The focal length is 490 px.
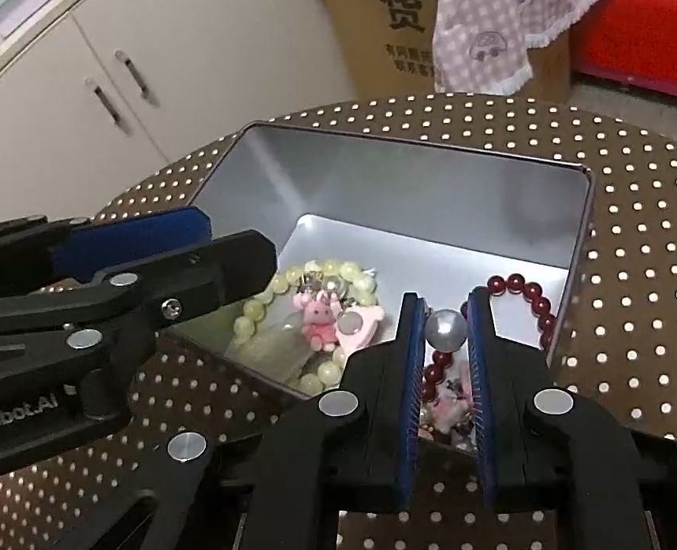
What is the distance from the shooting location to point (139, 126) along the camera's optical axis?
0.812 meters

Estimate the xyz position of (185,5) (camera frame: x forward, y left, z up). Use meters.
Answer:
(0.762, 0.302, 0.467)

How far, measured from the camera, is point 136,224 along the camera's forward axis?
159 millimetres

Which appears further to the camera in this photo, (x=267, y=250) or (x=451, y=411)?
(x=451, y=411)

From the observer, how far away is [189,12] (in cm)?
77.7

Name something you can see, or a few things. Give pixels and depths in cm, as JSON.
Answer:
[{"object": "silver bead", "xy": [447, 330], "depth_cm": 12.2}, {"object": "tin", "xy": [403, 183], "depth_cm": 18.6}]

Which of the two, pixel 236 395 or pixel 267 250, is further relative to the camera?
pixel 236 395

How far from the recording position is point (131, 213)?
0.316m

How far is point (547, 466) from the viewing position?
0.069 metres

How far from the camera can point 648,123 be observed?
3.357ft

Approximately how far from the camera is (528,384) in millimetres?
87

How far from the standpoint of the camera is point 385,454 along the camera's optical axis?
0.077 m

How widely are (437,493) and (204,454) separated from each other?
0.118 metres

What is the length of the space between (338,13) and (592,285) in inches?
39.24

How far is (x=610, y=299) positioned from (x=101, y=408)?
0.181 meters

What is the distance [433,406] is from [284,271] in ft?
0.321

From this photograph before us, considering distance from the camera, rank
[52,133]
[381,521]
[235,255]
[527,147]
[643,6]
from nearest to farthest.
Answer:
[235,255], [381,521], [527,147], [52,133], [643,6]

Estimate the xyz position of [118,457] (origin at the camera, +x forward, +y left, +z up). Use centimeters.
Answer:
(22.0, 11.5, -9.5)
